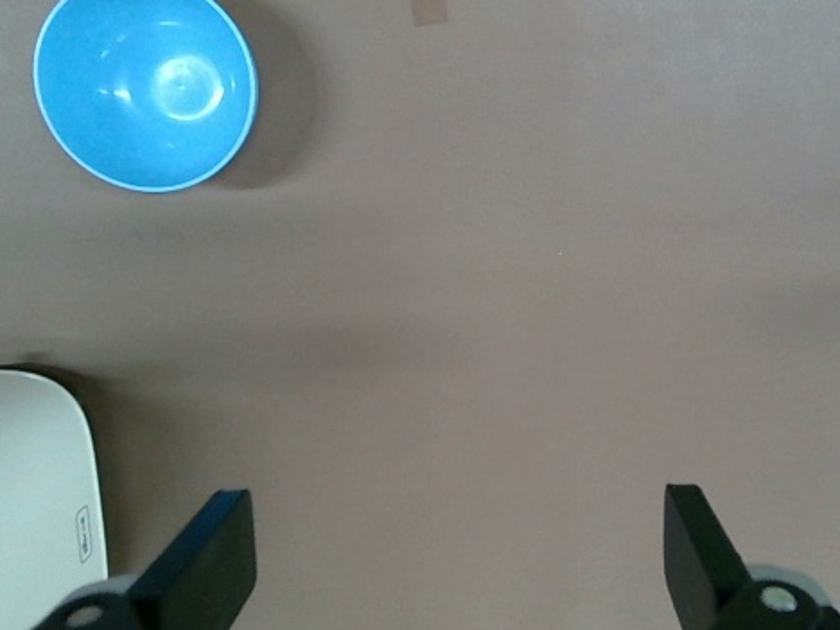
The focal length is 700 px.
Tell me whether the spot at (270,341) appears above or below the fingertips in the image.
above
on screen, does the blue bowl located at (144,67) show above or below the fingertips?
above
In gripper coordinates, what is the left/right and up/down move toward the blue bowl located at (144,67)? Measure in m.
left 0.236 m, up 0.150 m
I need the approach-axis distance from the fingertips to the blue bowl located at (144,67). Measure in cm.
roughly 31.8 cm
